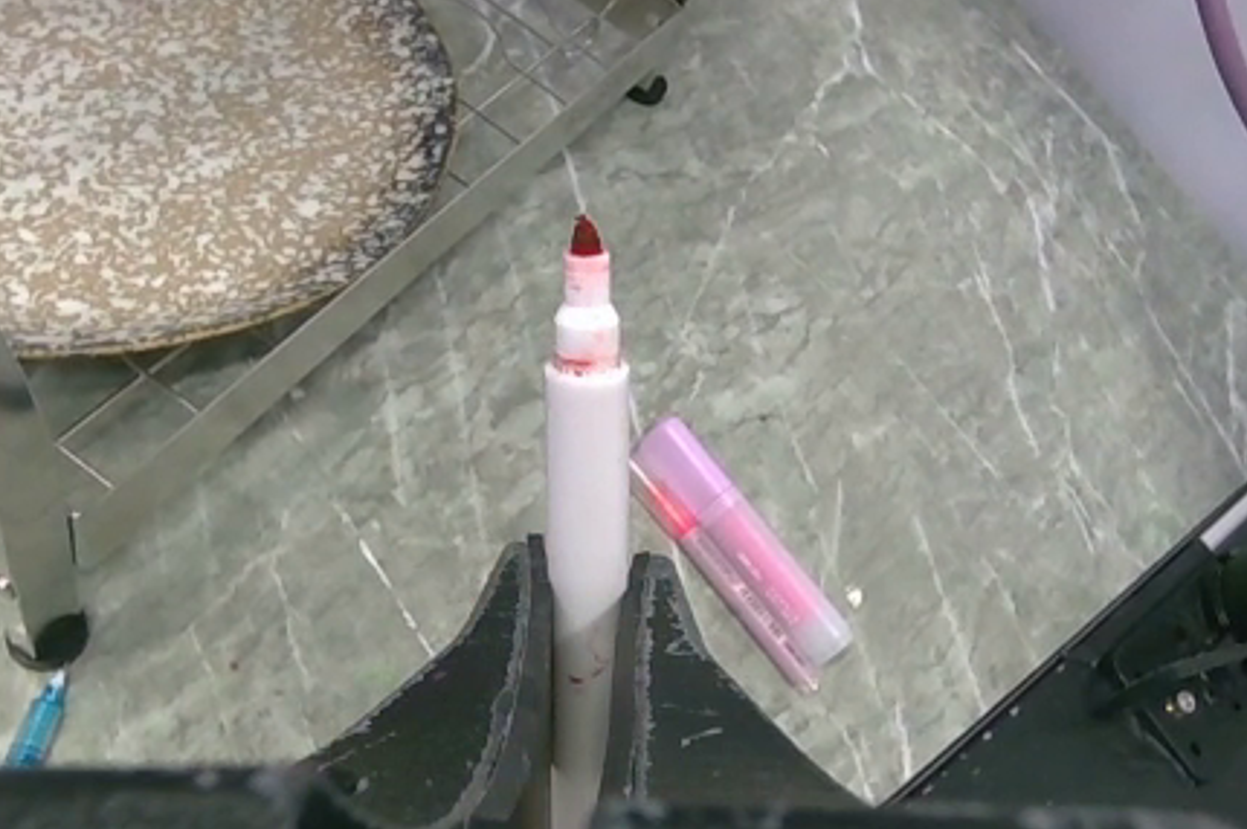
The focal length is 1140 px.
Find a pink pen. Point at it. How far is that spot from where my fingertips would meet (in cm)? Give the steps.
Where the fingertips would meet: at (606, 577), depth ~ 14.9 cm
Pink pen: at (685, 485), depth ~ 46.5 cm
Forward = object depth - fingertip depth = 46.5 - 14.9 = 31.6 cm
Right of the fingertips ~ 2.0 cm
Down from the fingertips ~ 0.0 cm
Distance = sqrt(forward**2 + right**2 + down**2) = sqrt(31.6**2 + 2.0**2 + 0.0**2) = 31.7 cm
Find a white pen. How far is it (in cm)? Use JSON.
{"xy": [587, 378], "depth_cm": 11.6}
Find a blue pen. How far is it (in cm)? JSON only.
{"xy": [39, 726], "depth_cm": 34.4}
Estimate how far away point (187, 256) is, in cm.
38.6
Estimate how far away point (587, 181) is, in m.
0.545
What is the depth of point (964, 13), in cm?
74.8
